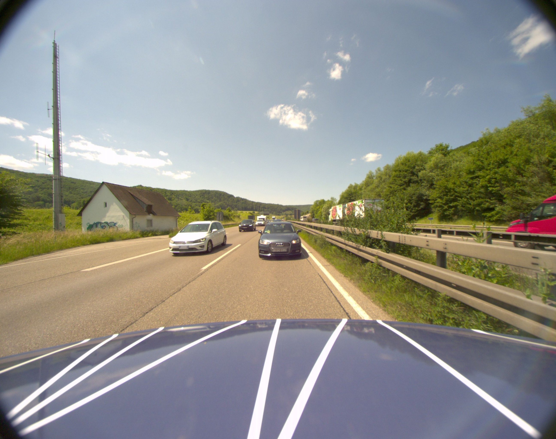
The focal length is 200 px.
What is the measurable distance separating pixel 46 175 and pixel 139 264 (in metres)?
18.9

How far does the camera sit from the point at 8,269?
322 inches

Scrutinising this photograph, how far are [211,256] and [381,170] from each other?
64153 mm

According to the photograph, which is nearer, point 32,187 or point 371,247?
point 371,247

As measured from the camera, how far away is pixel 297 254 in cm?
776

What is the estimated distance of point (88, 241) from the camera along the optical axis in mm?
16805

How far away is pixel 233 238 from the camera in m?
17.9

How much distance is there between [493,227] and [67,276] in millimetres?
33716

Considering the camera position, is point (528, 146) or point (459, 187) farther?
point (459, 187)

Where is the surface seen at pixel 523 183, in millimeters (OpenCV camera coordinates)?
(24302, -3761, 19454)

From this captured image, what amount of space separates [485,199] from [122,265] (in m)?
34.7

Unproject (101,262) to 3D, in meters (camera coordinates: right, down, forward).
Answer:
(-8.00, 1.82, 8.79)

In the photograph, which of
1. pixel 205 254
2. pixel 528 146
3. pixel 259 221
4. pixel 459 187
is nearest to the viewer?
pixel 205 254

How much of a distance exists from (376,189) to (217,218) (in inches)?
1623

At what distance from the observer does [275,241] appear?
711 cm

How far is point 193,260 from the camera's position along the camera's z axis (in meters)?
8.30

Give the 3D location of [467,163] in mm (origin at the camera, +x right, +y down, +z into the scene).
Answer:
(26338, -8095, 27287)

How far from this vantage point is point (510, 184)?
66.7 ft

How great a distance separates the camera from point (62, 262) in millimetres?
9115

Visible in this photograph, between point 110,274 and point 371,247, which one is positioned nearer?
point 371,247

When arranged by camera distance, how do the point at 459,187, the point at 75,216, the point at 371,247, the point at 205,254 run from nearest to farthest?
the point at 371,247, the point at 205,254, the point at 459,187, the point at 75,216

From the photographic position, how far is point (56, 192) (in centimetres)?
1887

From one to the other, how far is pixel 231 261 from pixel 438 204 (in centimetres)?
3264
